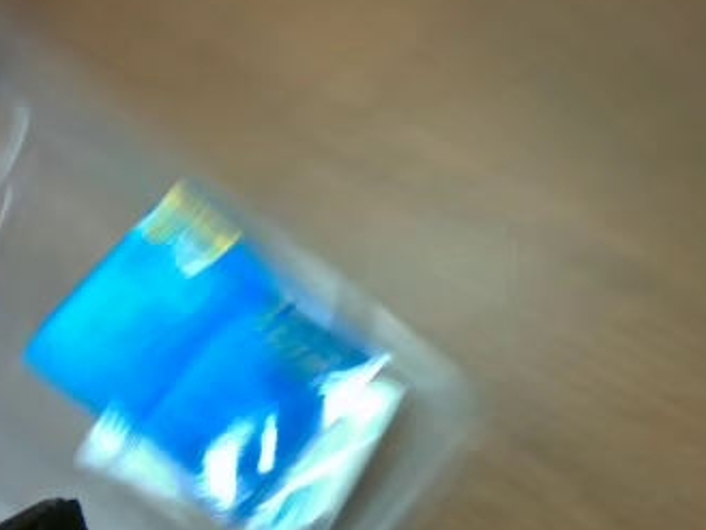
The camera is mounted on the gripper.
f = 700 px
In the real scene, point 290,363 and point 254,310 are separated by 1 in, point to point.
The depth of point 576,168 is 15 in.
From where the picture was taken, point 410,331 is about 14 in away.
